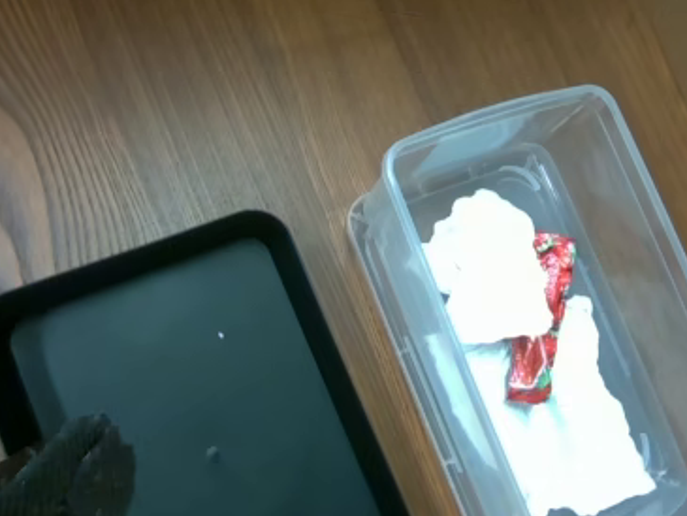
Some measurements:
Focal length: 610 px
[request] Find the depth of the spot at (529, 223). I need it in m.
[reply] 0.473
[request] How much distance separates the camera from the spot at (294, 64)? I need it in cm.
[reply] 47.6
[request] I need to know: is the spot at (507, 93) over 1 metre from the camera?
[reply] no
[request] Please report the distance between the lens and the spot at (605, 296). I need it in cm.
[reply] 48.5
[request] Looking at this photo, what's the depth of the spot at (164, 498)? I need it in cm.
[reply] 39.6
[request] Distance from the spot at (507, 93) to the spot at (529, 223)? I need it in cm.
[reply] 12.3
